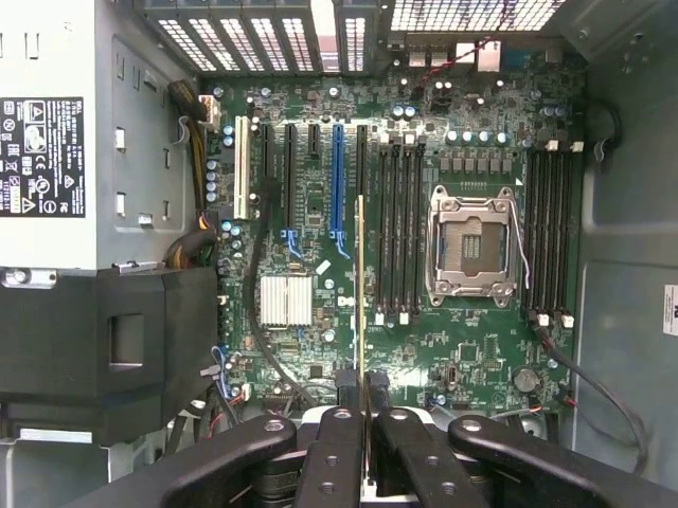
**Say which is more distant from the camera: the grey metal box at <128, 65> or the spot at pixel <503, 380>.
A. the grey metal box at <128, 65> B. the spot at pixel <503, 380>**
B

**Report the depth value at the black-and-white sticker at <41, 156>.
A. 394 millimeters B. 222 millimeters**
B

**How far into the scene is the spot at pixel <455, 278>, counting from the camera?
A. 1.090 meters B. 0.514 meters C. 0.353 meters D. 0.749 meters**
C

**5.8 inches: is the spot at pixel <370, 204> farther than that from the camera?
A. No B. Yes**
B

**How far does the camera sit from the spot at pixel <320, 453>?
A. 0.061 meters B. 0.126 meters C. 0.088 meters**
C

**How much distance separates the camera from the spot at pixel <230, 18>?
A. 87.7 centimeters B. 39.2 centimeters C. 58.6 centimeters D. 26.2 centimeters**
D

